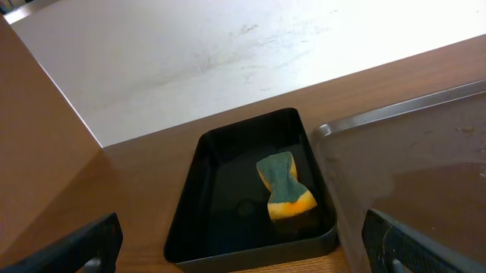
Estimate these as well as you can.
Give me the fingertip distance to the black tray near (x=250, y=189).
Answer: I'd put it at 26.9 centimeters.
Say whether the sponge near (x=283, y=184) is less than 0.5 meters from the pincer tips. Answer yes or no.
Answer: yes
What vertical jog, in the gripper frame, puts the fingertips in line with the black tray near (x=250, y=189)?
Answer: It's 15.5 centimeters down in the gripper's frame.
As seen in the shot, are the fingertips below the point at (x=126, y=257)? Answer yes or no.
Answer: No.
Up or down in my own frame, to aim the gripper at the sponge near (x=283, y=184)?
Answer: It's down in the gripper's frame.
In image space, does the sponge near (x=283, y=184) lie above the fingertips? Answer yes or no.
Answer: Yes.
